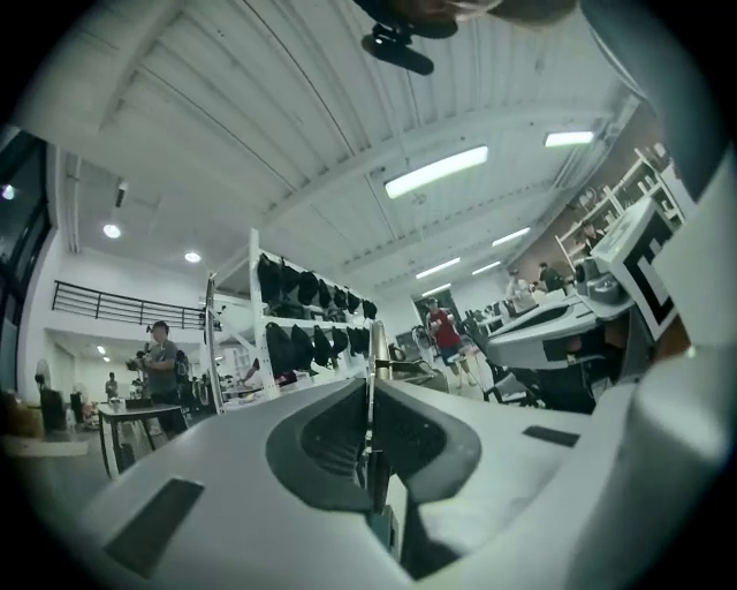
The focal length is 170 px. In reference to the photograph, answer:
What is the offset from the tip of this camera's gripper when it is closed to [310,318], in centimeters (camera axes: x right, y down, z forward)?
(-50.1, 15.7, 134.1)

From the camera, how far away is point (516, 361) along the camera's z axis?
0.118 metres

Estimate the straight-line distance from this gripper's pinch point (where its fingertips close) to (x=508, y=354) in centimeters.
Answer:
11.8

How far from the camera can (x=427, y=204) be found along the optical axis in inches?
100.59

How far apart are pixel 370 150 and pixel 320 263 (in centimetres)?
211.6

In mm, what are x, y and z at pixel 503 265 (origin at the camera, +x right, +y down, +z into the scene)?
(4325, -910, 4669)

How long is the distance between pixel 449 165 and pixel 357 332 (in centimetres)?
197.6

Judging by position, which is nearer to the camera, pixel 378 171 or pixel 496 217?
pixel 378 171

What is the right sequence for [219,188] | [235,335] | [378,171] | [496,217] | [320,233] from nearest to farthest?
[235,335], [219,188], [378,171], [320,233], [496,217]

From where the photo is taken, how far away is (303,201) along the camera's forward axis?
5.364ft

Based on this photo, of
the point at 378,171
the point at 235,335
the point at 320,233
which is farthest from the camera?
the point at 320,233

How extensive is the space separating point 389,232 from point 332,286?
1.864 m

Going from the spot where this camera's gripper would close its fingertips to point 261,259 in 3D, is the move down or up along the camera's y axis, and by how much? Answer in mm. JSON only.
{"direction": "up", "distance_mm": 249}

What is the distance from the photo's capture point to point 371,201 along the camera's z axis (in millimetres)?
2199

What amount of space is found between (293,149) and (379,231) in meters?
1.893

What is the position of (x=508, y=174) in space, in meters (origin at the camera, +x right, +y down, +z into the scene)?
(2.394, -2.038, 2.122)

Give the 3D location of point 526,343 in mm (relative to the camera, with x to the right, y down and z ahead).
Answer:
(131, 41, 111)

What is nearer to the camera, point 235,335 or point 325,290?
point 235,335

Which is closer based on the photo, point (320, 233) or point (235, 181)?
point (235, 181)

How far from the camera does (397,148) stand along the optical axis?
1.358 m

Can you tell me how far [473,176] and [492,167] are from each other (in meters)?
0.345

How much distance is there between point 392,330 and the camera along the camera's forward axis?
506.7 centimetres

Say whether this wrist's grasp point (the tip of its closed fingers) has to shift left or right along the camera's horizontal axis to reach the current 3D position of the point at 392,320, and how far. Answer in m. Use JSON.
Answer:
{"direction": "right", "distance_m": 0.718}

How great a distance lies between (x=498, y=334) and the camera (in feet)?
0.498

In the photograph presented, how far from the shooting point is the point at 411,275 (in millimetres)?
4601

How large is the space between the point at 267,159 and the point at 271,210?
2.063ft

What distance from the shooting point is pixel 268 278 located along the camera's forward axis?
0.861 metres
